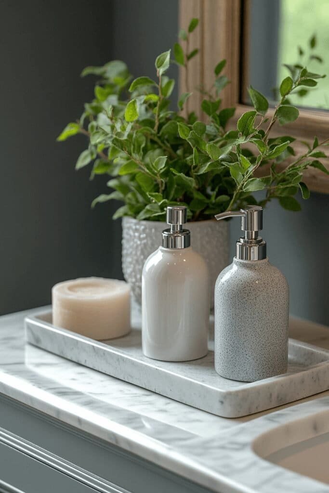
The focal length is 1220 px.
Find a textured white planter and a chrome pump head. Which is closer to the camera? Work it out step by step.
Textured white planter: pixel (151, 240), depth ≈ 143.3 cm
Chrome pump head: pixel (250, 232), depth ≈ 123.7 cm
Compare the depths: 123.7 < 143.3
Closer: chrome pump head
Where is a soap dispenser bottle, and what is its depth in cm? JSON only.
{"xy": [250, 307], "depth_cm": 123.2}
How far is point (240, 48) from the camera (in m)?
1.505
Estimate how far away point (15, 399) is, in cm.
127.3
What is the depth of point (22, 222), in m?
1.673
